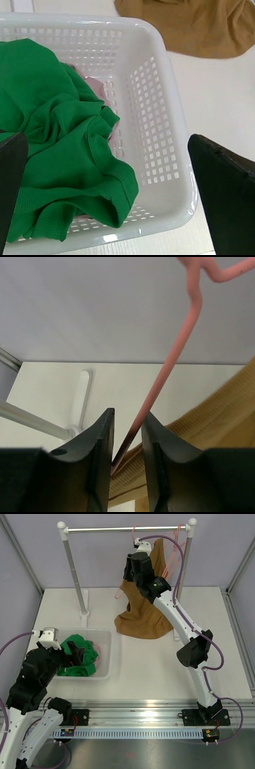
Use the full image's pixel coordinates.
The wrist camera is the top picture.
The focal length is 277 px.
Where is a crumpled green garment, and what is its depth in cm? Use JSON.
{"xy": [41, 115], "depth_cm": 28.7}
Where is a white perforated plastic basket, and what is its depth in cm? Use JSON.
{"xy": [156, 87], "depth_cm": 36.6}
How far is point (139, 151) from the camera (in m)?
0.398
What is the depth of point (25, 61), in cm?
30.2
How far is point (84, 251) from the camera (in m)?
0.355
